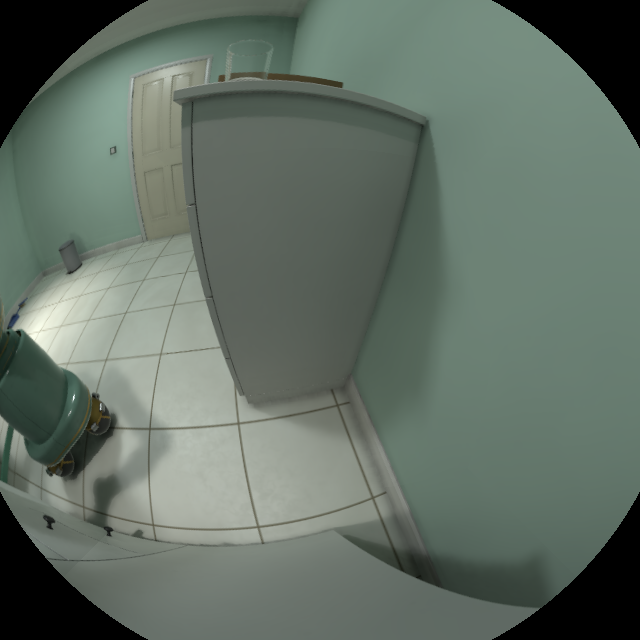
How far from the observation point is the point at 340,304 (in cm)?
56.6

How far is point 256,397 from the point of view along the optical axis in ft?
2.551

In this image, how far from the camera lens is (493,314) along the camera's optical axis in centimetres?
25.9

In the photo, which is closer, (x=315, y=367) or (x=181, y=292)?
(x=315, y=367)

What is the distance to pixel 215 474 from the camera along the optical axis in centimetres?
57.0

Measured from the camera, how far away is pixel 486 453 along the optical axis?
25.6 centimetres

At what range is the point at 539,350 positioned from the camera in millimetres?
183

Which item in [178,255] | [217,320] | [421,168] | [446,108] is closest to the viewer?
[446,108]

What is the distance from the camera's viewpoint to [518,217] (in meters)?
0.185

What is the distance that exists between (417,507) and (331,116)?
0.946 meters

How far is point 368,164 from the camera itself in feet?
1.091

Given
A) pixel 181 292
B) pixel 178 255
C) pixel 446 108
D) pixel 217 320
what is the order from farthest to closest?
pixel 178 255, pixel 181 292, pixel 217 320, pixel 446 108

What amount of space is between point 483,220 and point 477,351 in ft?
0.689

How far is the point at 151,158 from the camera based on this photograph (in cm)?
131.4

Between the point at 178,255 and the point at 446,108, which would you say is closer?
the point at 446,108

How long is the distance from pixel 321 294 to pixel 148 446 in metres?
0.878

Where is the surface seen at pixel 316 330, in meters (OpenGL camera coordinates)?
(-0.010, -0.029, -0.609)

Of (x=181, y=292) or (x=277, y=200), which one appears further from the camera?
(x=181, y=292)

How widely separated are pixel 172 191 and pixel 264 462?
2.522 meters

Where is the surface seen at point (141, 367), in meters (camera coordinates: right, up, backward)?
(-0.887, -0.236, -0.817)

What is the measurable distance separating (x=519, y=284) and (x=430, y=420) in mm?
344

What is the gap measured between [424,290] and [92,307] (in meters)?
2.089

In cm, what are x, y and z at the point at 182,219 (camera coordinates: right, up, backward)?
(-152.5, 111.5, -191.8)
